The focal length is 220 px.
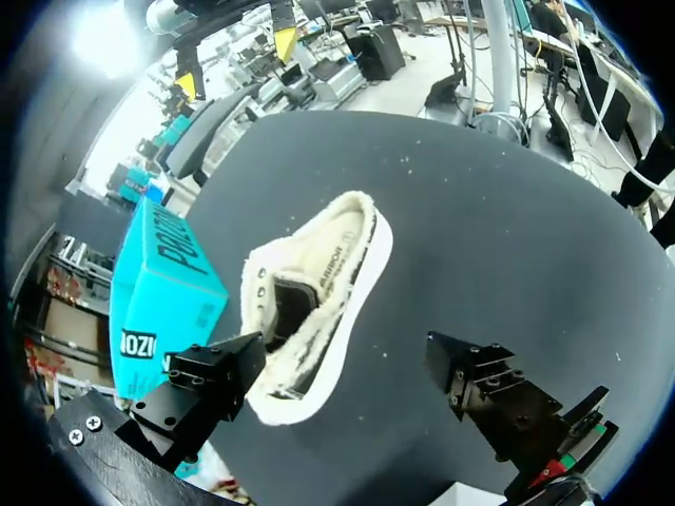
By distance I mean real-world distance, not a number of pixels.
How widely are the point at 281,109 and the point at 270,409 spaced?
2.820m

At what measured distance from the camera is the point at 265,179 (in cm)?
39.7

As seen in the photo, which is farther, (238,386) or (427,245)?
(427,245)

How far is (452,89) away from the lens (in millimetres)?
765

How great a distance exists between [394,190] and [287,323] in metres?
0.198

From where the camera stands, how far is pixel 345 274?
0.530 feet

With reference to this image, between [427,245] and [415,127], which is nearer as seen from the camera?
[427,245]

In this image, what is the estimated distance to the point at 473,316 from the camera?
0.181 metres

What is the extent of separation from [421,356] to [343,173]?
26.2 centimetres

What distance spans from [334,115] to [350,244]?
0.319 m

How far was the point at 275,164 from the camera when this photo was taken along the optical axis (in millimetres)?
400

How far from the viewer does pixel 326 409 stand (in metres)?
0.205

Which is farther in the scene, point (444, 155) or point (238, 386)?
point (444, 155)

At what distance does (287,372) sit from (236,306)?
19.2cm

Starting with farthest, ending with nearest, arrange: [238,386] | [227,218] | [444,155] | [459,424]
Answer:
[227,218] → [444,155] → [459,424] → [238,386]

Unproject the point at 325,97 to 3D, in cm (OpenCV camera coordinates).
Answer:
(-16.4, -144.8, 161.2)

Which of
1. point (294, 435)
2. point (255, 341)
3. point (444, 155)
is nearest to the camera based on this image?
point (255, 341)

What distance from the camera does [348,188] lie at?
0.975 ft

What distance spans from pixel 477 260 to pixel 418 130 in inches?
8.58

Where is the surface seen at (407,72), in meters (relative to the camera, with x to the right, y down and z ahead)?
(0.628, -1.836, 1.545)

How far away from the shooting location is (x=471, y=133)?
245 millimetres

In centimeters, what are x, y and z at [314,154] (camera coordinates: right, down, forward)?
(-5.1, -18.4, 36.0)

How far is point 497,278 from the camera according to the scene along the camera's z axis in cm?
18.1
